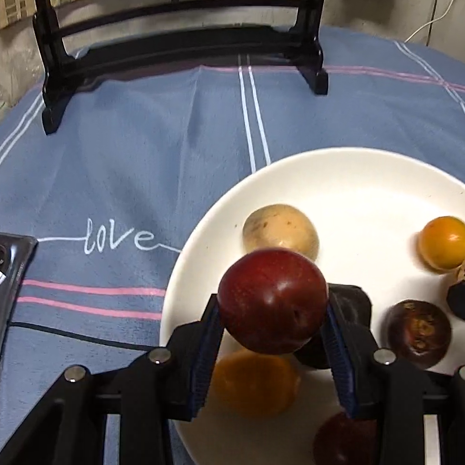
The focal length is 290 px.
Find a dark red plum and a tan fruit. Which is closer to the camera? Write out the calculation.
Dark red plum: pixel (272, 298), depth ~ 9.3 cm
Tan fruit: pixel (280, 230), depth ~ 15.6 cm
Compare the depths: 9.3 < 15.6
Closer to the camera: dark red plum
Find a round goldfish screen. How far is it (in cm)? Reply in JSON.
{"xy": [180, 52], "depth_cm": 31.0}
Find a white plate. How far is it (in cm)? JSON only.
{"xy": [366, 175], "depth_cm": 20.6}
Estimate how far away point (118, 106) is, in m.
0.28
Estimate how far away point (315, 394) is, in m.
0.14
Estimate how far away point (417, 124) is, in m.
0.29
